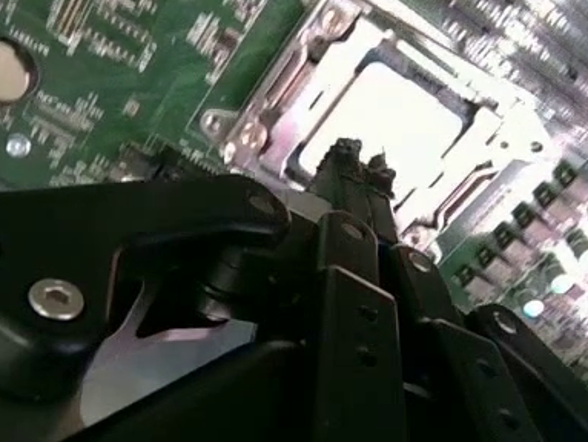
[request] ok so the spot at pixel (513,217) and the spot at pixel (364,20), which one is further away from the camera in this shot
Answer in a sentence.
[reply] The spot at pixel (513,217) is the more distant one.
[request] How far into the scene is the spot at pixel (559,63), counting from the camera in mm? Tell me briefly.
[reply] 190mm from the camera.
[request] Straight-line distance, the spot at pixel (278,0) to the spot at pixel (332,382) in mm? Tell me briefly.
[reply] Looks like 141mm.
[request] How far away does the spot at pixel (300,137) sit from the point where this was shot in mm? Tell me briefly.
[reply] 200mm, roughly.
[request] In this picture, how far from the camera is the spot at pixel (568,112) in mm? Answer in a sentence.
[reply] Its depth is about 198mm.
